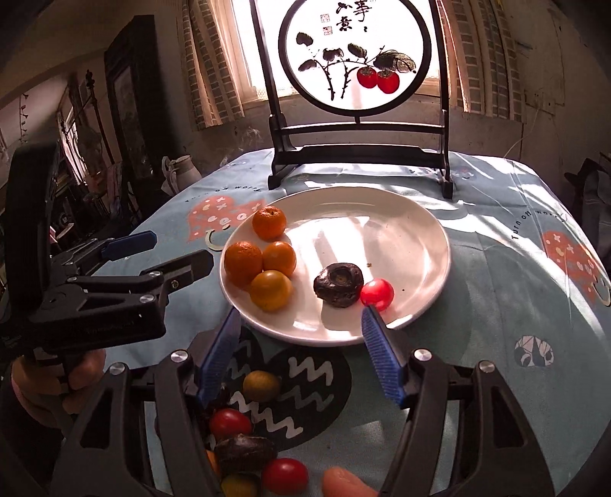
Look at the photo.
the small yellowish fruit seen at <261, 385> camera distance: 15.2 cm
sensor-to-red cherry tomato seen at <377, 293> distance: 18.8 cm
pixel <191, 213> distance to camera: 41.5 cm
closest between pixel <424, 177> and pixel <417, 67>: pixel <417, 67>
